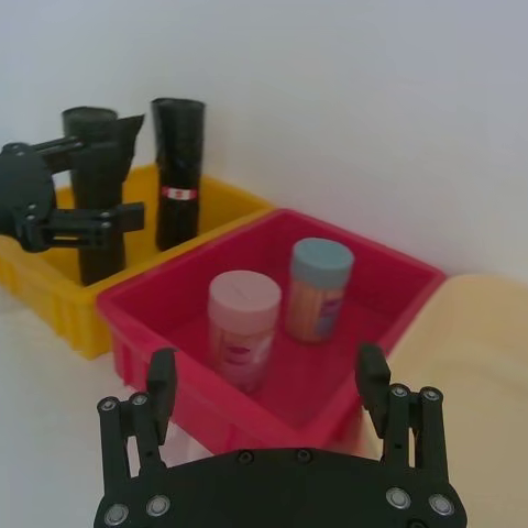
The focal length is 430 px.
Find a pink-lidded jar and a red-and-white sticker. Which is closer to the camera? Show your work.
Pink-lidded jar: pixel (243, 297), depth ≈ 29.2 cm
Red-and-white sticker: pixel (173, 193), depth ≈ 43.7 cm
Depths: 29.2 < 43.7
Answer: pink-lidded jar
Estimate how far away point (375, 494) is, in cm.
9.8
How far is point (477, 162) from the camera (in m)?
0.347
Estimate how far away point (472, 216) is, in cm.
36.5
